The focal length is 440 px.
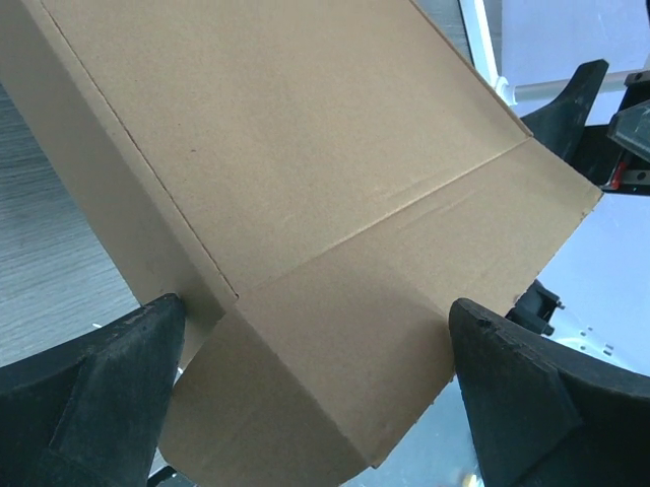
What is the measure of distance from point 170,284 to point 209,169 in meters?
0.040

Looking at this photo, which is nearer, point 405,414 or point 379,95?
point 405,414

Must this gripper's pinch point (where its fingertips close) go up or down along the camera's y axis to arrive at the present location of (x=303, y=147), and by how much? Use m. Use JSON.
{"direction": "up", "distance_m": 0.055}

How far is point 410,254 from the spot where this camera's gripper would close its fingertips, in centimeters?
4.0

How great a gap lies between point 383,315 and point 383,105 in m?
0.111

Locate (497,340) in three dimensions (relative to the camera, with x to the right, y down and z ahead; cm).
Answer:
(4.1, 2.3, 10.4)

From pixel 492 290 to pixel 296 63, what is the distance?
12.6 cm

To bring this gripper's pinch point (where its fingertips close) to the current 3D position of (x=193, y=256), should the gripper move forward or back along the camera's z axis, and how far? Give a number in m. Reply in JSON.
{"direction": "back", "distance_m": 0.022}

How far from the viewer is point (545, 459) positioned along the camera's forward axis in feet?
0.269

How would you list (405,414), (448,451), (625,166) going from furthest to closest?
(448,451)
(625,166)
(405,414)

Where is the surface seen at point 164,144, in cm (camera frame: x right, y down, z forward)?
(-5.1, -3.2, 14.0)

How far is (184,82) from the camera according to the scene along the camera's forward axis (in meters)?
0.155

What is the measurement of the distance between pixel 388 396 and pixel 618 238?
0.742 m

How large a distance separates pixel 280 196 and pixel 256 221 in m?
0.015

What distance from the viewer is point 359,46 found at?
0.226 m

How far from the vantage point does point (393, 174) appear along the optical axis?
18.3 centimetres

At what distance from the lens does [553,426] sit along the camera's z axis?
80mm

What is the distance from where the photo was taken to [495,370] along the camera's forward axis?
10.6cm

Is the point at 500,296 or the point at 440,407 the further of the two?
the point at 440,407

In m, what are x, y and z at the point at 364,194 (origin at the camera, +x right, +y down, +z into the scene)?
(0.015, -0.019, 0.168)

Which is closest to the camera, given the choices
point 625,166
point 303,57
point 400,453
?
point 303,57

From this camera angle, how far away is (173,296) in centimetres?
13.6

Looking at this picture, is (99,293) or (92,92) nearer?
(92,92)

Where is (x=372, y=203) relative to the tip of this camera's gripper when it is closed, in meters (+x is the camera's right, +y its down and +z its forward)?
(0.021, -0.034, 0.018)

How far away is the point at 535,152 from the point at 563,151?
10.4 centimetres

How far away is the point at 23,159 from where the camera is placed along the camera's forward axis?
230mm

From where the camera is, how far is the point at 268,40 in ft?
0.622
